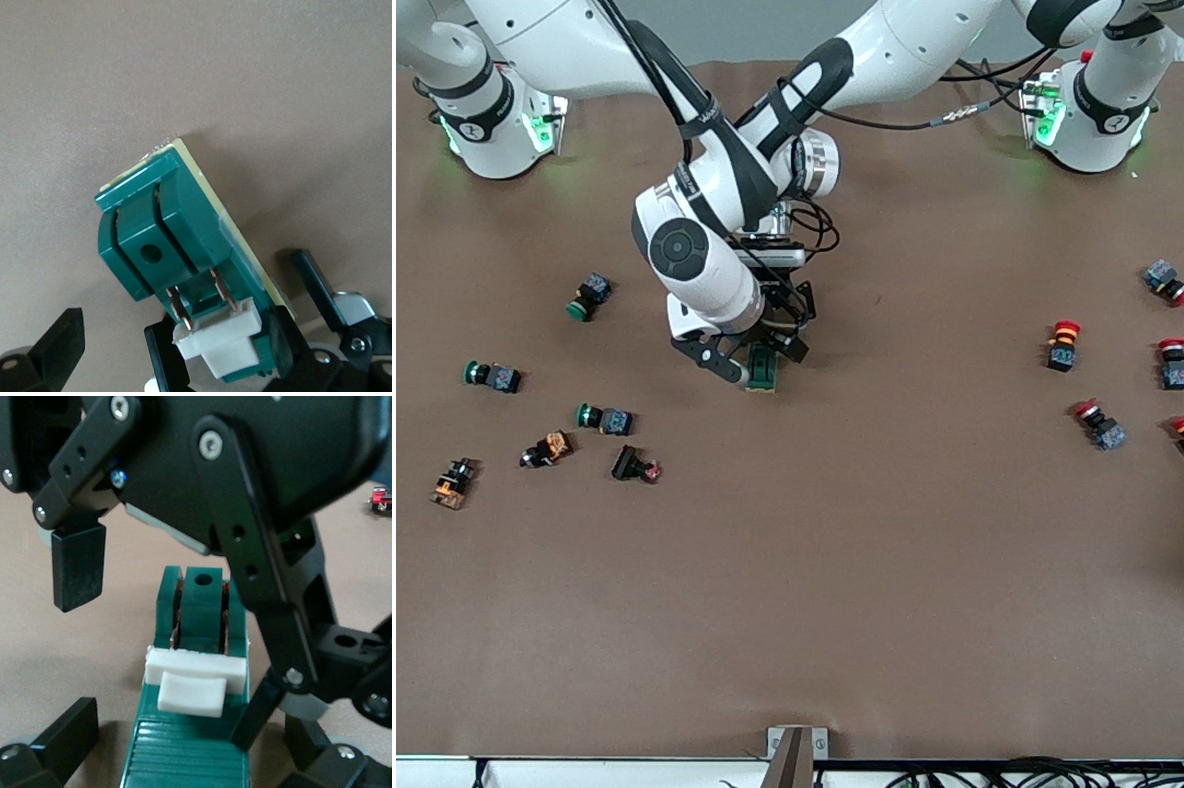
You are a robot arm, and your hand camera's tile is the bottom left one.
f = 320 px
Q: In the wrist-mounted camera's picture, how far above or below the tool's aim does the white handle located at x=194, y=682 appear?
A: I'd say 35 millimetres up.
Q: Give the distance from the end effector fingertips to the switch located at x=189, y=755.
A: It measures 57 millimetres.
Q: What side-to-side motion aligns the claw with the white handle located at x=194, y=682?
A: About 4 millimetres to the right, I think.
